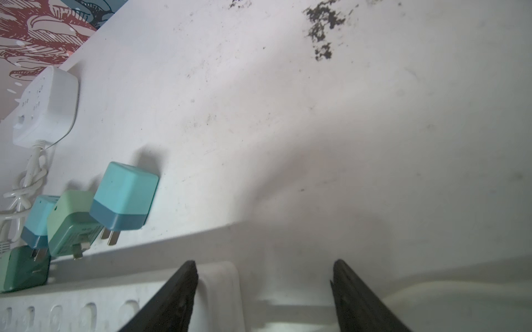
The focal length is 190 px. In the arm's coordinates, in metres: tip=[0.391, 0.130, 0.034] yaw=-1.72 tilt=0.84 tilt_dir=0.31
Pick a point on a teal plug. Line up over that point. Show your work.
Teal plug: at (120, 205)
Where the gripper would land: (278, 261)
Error right in the picture ≈ -0.117 m
Error up in the picture ≈ 0.033 m
Picture right, in the arm's axes = (cos(yaw), sin(yaw)) = (cos(-1.72), sin(-1.72)) = (-0.149, -0.989)
Picture up, in the arm's axes = (-sin(yaw), cos(yaw)) = (0.989, -0.149)
Move = error right * picture right + error up * picture up = -0.117 * (-0.149, -0.989) + 0.033 * (0.989, -0.149) = (0.050, 0.111) m
Target = tip + move = (0.391, 0.130) + (0.050, 0.111) = (0.441, 0.241) m
Length of the move = sqrt(0.050^2 + 0.111^2) = 0.122 m
Lined up before moving (within 0.02 m)? 0.122 >= 0.02, so no
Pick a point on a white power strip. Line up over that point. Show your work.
White power strip: at (97, 305)
Where the gripper would land: (278, 261)
Error right in the picture ≈ -0.118 m
Error up in the picture ≈ -0.028 m
Picture right, in the arm's axes = (cos(yaw), sin(yaw)) = (cos(-1.72), sin(-1.72)) = (-0.149, -0.989)
Picture up, in the arm's axes = (-sin(yaw), cos(yaw)) = (0.989, -0.149)
Move = error right * picture right + error up * picture up = -0.118 * (-0.149, -0.989) + (-0.028) * (0.989, -0.149) = (-0.010, 0.121) m
Target = tip + move = (0.391, 0.130) + (-0.010, 0.121) = (0.381, 0.251) m
Length of the move = sqrt((-0.010)^2 + 0.121^2) = 0.121 m
Lined up before moving (within 0.02 m)? 0.121 >= 0.02, so no
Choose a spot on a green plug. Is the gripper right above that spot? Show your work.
Green plug: at (73, 227)
Where the gripper would land: (278, 261)
Error right in the picture ≈ -0.185 m
Error up in the picture ≈ 0.017 m
Picture right, in the arm's axes = (cos(yaw), sin(yaw)) = (cos(-1.72), sin(-1.72)) = (-0.149, -0.989)
Picture up, in the arm's axes = (-sin(yaw), cos(yaw)) = (0.989, -0.149)
Move = error right * picture right + error up * picture up = -0.185 * (-0.149, -0.989) + 0.017 * (0.989, -0.149) = (0.044, 0.180) m
Target = tip + move = (0.391, 0.130) + (0.044, 0.180) = (0.435, 0.310) m
Length of the move = sqrt(0.044^2 + 0.180^2) = 0.185 m
Lined up (within 0.02 m)? 0.185 >= 0.02, so no
